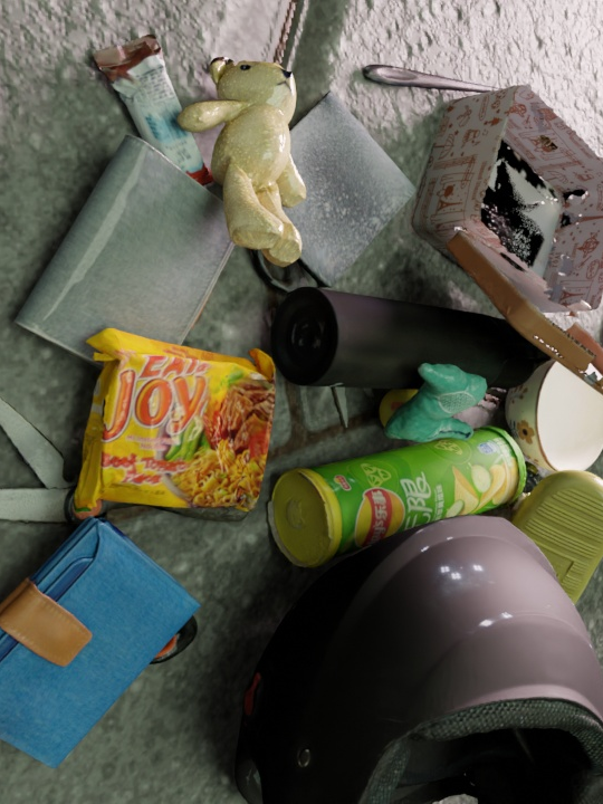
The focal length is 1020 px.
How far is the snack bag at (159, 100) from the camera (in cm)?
64.4
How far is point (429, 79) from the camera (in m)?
0.828
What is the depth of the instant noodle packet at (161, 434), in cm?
63.5
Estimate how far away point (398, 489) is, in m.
0.759
